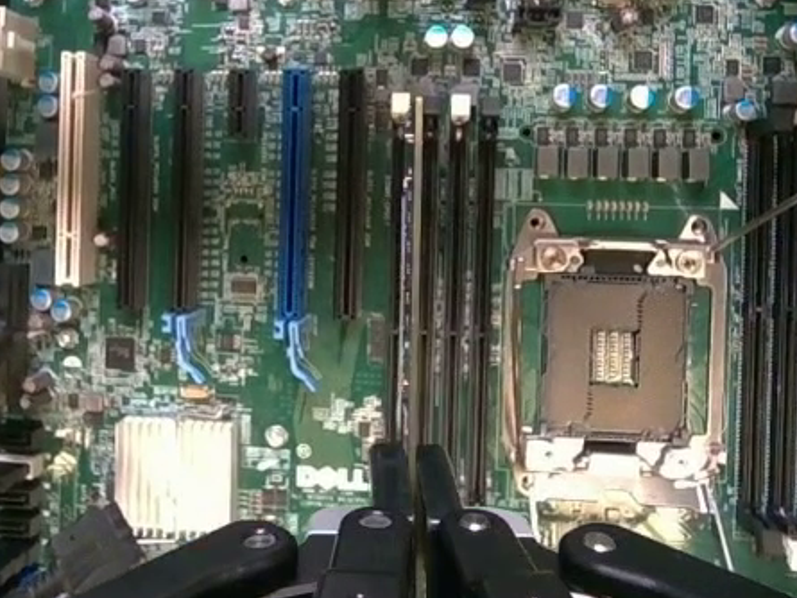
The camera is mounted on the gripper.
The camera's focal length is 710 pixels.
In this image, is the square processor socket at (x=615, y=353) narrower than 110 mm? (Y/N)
Y.

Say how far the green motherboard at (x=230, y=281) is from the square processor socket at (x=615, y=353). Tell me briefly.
approx 143 mm

